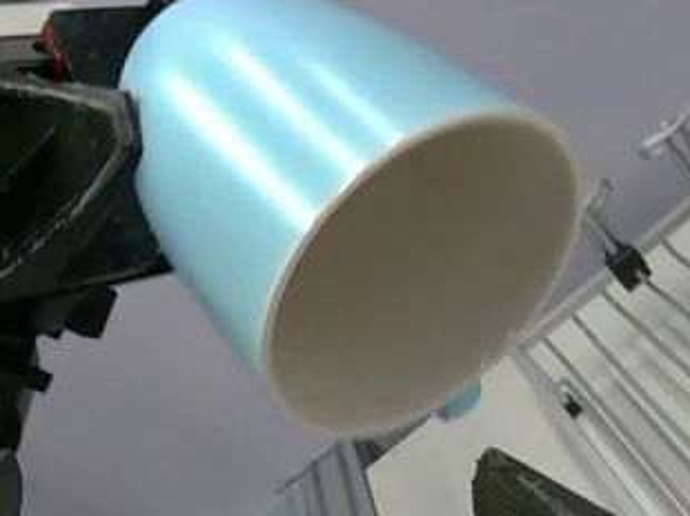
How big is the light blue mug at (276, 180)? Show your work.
Physical size ≈ 10.9 cm
Edge pixels: (121, 83), (515, 330)
Apparent size = √((515 - 121)² + (330 - 83)²) = 465 px
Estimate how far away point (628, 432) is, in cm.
54.2
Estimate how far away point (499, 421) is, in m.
0.648
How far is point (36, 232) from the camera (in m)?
0.244
